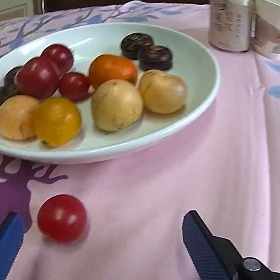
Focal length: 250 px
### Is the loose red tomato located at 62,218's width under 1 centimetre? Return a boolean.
false

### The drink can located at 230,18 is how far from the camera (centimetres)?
26.3 centimetres

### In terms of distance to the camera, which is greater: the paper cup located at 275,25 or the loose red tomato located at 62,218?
the paper cup

